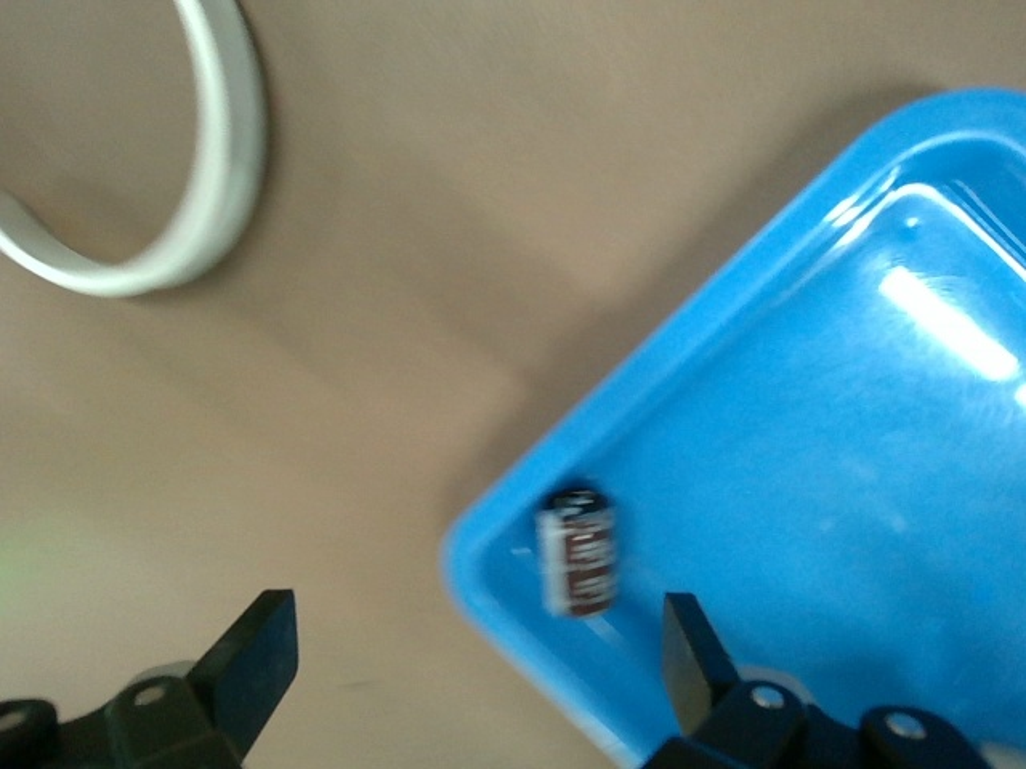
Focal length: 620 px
[INFO] the tray observed depth (cm): 23.9
[INFO] dist the tray seen at (834, 481) to the small dark electrolytic capacitor seen at (582, 551) (cm): 10.2
[INFO] object width the small dark electrolytic capacitor (cm): 3.1
[INFO] length (the small dark electrolytic capacitor) (cm): 5.4
[INFO] estimated depth of the small dark electrolytic capacitor (cm): 25.3
